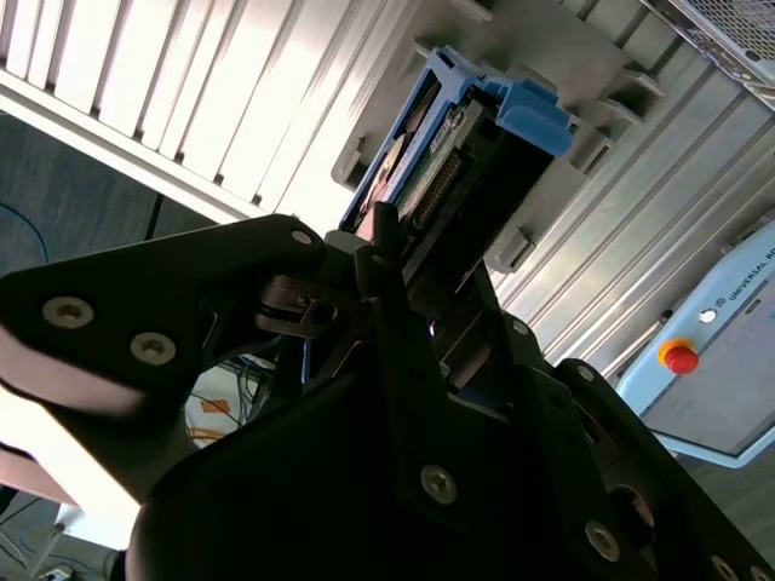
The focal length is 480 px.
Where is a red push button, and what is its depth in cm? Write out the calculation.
Position in the image: (682, 360)
Edges: (670, 349), (693, 371)
Apparent size = sqrt((693 - 670)**2 + (371 - 349)**2) = 32 px
Real size ~ 3.1 cm
Depth = focal length * real size / apparent size = 480 * 3.1 / 32 = 46.5 cm
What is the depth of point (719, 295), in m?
0.461
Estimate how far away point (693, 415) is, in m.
0.547
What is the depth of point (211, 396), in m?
1.530
